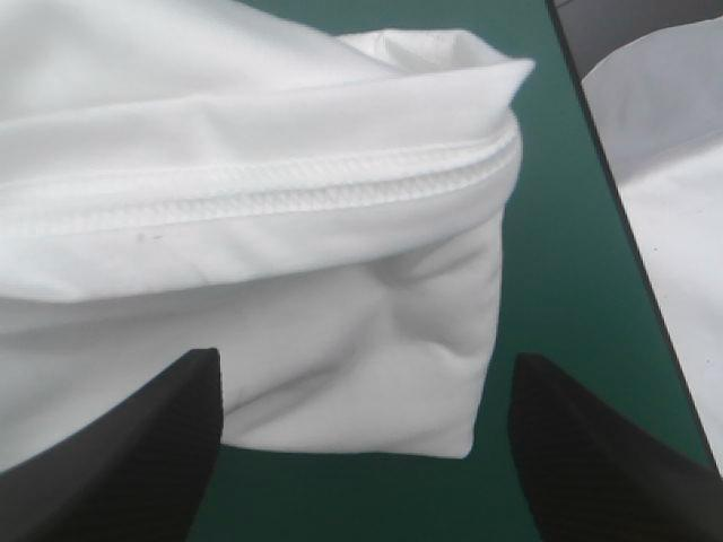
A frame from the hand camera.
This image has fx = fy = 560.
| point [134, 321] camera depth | 20.1 cm |
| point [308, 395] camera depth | 21.5 cm |
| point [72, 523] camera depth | 6.3 cm |
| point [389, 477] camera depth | 22.3 cm |
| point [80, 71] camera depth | 18.4 cm |
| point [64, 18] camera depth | 18.0 cm |
